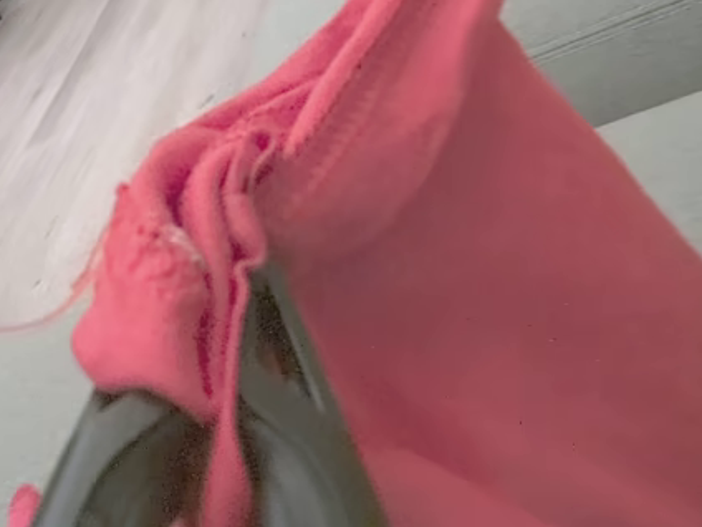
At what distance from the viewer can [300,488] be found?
7.2 cm

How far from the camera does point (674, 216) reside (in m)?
0.29

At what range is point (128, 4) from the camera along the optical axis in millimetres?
2103

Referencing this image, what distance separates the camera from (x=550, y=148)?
0.476 feet

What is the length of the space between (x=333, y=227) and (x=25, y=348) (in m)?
0.40

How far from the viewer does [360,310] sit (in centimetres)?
12.4

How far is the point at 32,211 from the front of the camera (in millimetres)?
1530

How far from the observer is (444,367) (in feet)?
0.43

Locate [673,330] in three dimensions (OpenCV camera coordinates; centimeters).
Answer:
(5.6, 1.1, 15.6)

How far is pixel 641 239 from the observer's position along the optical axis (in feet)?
0.51

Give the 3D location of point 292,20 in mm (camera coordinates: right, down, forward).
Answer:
(-45, -186, 616)

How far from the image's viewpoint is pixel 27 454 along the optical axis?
0.37 m

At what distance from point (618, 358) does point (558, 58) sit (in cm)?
35.1

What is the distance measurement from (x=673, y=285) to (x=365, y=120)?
69 mm

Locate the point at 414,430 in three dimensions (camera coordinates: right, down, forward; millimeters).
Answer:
(9, 25, 126)
